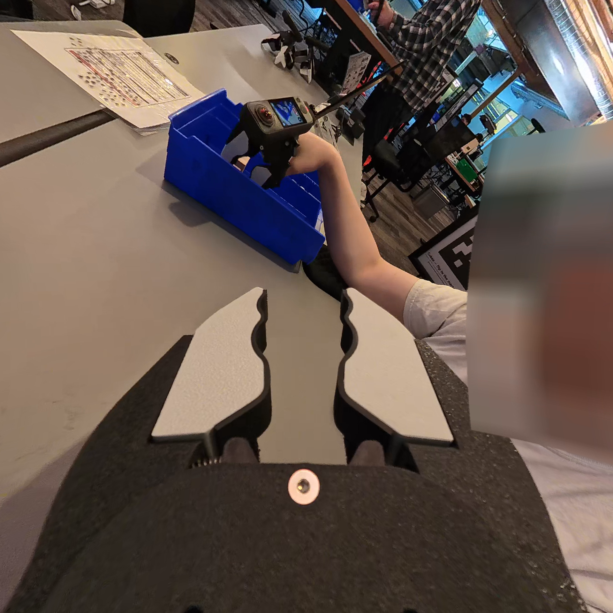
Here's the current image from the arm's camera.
What's the depth to the laminated printed sheet located at <109, 72>? A rough figure will do.
47 centimetres

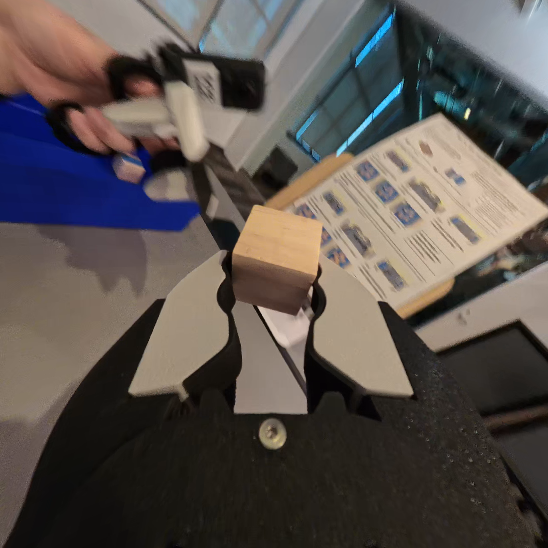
What's the depth to the wooden cube located at <275, 262>? A rough figure will do.
10 centimetres

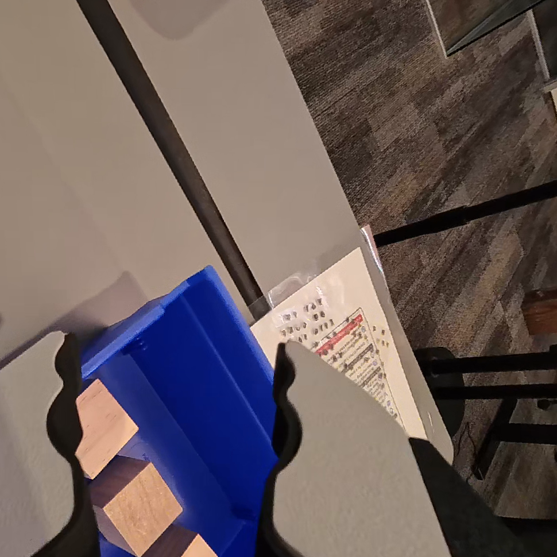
What's the depth to the printed sheet located at <344, 351>? A rough figure will do.
46 centimetres

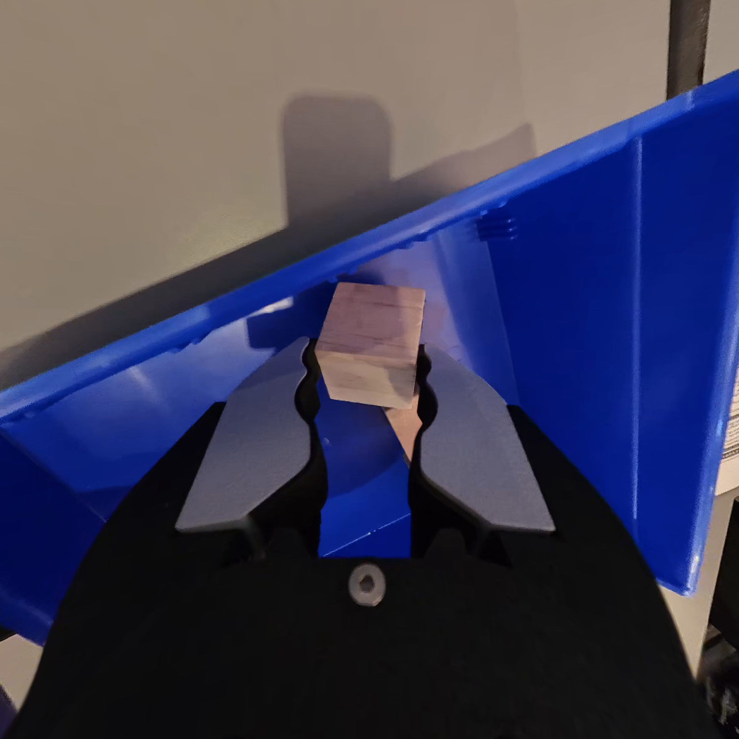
What's the depth to the plain-looking wooden cube located at <370, 340>? A rough figure will do.
12 centimetres

